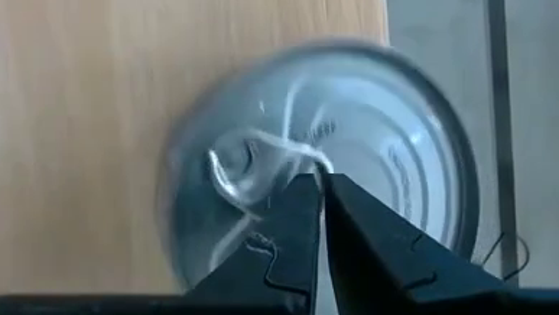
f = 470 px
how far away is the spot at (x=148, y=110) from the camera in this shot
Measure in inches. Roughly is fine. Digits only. 10
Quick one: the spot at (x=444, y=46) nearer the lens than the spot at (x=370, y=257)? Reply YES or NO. NO
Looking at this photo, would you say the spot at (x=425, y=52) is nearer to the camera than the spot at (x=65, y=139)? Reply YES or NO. NO
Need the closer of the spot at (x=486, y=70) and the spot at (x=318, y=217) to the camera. spot at (x=318, y=217)
